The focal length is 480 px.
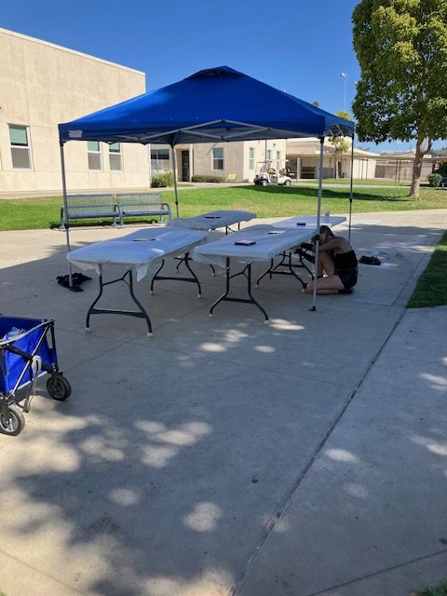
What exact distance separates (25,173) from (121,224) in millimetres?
8885

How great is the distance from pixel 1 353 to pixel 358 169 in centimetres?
7212

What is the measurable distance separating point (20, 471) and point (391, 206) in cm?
2051

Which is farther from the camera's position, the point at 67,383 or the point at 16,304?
the point at 16,304

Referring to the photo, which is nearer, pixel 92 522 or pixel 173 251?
pixel 92 522

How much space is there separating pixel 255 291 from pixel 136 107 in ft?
9.50

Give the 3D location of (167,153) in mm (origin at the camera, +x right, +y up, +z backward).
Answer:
(-4811, 12366, -41406)

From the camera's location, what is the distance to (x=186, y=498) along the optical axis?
8.48 ft

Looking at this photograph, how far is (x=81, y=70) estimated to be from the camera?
71.8 feet

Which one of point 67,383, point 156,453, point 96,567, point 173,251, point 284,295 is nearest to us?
point 96,567

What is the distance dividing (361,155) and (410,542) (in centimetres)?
6816

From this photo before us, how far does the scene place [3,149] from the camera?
19516mm

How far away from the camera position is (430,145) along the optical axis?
945 inches

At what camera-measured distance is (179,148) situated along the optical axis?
4131 centimetres

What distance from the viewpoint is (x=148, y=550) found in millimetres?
2246

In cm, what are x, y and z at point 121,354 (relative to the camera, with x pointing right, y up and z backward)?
(-95, -53, -452)

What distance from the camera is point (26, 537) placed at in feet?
7.64

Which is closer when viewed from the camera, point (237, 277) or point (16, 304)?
point (16, 304)

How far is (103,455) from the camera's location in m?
2.98

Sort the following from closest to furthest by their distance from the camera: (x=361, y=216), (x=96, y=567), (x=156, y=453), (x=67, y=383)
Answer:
(x=96, y=567), (x=156, y=453), (x=67, y=383), (x=361, y=216)

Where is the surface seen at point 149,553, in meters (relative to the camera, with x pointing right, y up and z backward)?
(-0.34, -1.17, -2.23)

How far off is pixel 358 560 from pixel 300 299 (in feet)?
14.4

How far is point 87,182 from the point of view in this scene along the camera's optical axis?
22.9 m
